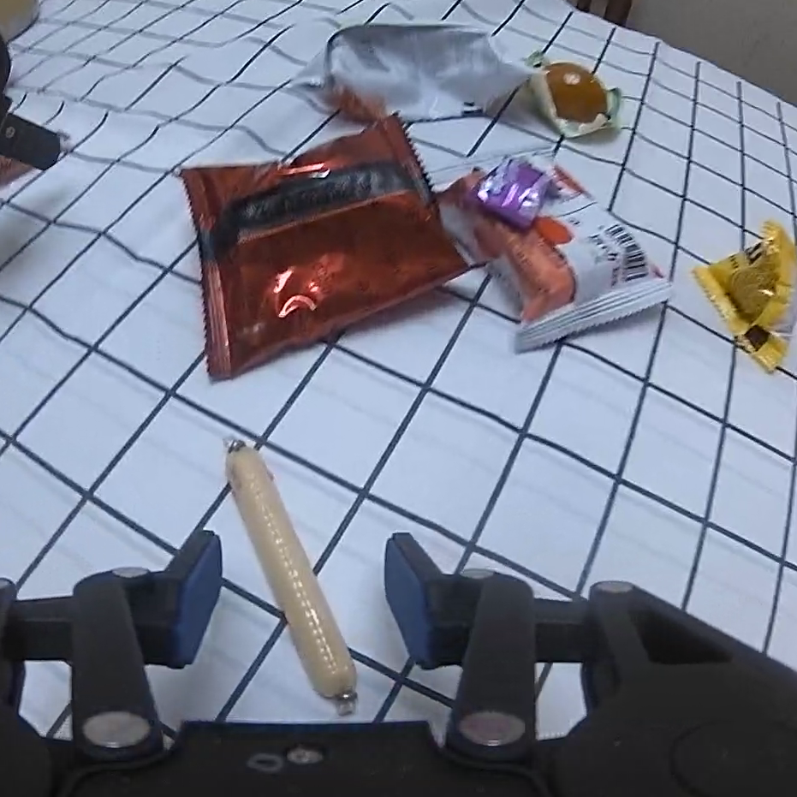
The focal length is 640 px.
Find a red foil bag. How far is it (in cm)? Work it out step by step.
Location: (318, 240)
Endpoints: (202, 275), (427, 179)
Size in pixels = √((427 − 202)² + (275 − 179)²) = 245 px
Physical size ≈ 9.2 cm
Distance = focal length × physical size / size in pixels = 640 × 9.2 / 245 = 24.0 cm
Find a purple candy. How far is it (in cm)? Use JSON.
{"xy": [513, 191], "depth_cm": 23.2}
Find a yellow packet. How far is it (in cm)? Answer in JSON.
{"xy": [755, 287], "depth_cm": 22.5}
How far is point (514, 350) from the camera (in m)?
0.232
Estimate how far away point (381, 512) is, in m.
0.198
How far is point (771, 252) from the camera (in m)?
0.214
